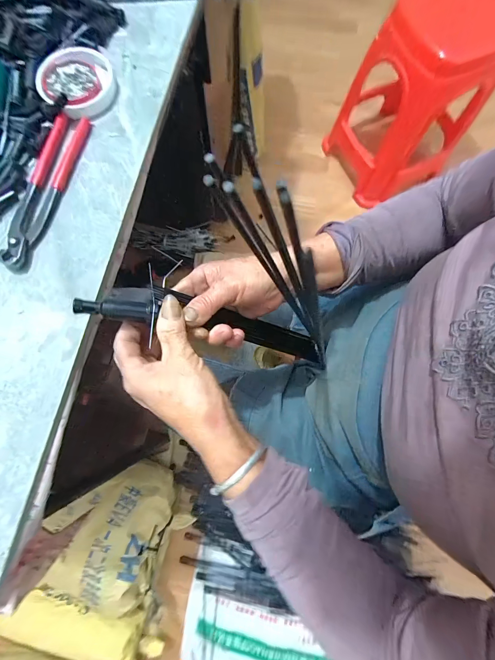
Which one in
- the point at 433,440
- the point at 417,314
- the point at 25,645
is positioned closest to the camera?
the point at 433,440

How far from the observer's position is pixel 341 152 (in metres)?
1.175

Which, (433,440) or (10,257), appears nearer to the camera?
(433,440)

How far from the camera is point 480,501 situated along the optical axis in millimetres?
155

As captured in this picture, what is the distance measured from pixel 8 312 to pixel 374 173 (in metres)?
1.323

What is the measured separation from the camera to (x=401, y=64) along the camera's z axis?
0.917 meters

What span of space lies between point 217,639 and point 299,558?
42.35 inches

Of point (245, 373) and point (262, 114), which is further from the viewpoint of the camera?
point (262, 114)

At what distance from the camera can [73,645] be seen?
714mm

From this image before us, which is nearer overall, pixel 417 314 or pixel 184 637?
pixel 417 314

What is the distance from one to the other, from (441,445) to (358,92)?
1.506 metres

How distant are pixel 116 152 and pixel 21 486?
0.381m

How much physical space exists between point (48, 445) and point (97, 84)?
1.418 ft

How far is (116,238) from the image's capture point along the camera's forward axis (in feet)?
1.027

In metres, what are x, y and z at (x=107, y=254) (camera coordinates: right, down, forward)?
(-0.159, -0.083, 0.307)

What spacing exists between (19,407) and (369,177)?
1369 mm

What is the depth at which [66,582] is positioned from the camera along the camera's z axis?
693 millimetres

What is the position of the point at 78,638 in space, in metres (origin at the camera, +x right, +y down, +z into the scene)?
(-0.501, 0.914, 0.733)

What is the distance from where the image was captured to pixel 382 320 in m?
0.317

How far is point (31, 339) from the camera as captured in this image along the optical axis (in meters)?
0.283

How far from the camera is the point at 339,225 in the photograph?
29.3 centimetres

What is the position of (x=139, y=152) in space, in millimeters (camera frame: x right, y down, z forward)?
(-134, -214, 343)

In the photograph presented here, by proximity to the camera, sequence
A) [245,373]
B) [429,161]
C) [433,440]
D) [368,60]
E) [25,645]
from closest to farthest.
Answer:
[433,440] < [245,373] < [25,645] < [368,60] < [429,161]
